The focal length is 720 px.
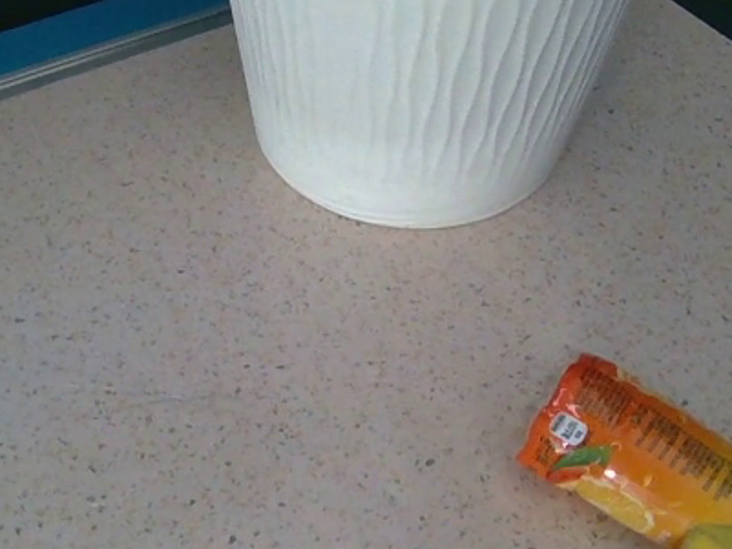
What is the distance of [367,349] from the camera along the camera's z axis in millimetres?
401

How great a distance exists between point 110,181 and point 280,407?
0.676 feet

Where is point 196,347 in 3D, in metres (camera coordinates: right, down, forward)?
(-0.096, 0.041, 0.396)

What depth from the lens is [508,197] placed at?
1.475 feet

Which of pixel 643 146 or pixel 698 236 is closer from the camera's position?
pixel 698 236

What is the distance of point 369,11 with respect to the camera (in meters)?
0.320

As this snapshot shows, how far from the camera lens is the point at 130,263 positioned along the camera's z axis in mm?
429

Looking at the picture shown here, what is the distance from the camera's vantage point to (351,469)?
0.358 m

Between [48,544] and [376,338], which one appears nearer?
[48,544]

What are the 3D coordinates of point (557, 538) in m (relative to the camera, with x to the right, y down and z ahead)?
(0.091, 0.126, 0.343)

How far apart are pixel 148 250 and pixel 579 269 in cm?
26.3

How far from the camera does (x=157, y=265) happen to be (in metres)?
0.429

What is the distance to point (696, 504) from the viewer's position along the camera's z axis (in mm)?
301

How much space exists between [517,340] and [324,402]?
0.116 m

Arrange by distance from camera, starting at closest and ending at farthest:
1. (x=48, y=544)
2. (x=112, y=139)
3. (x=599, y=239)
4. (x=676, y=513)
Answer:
(x=676, y=513), (x=48, y=544), (x=599, y=239), (x=112, y=139)

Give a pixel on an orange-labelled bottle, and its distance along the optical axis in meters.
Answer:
[670, 466], 0.307 meters

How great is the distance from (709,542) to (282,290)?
0.346 m

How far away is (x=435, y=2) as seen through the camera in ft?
1.024
